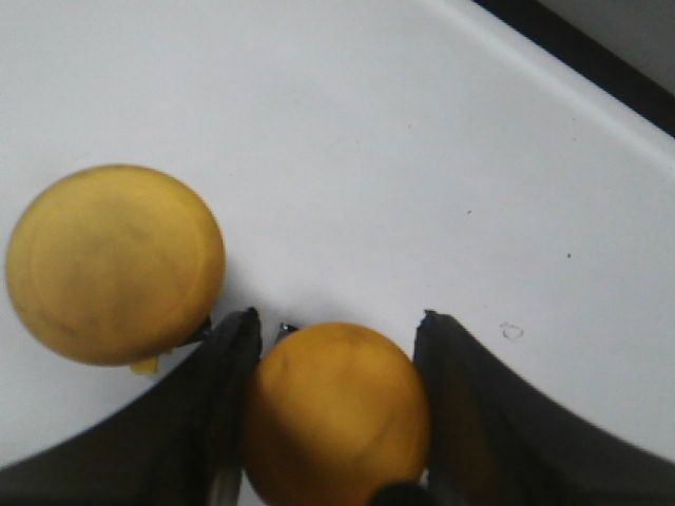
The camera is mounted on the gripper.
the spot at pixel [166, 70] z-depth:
18.4 cm.
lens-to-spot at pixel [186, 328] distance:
9.9 cm.
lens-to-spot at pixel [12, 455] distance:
14.8 cm.
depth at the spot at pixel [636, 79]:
22.8 cm.
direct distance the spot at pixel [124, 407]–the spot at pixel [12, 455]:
9.8 cm.
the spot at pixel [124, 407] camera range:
8.0 cm.
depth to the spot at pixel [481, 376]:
9.1 cm.
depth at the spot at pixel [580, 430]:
7.4 cm.
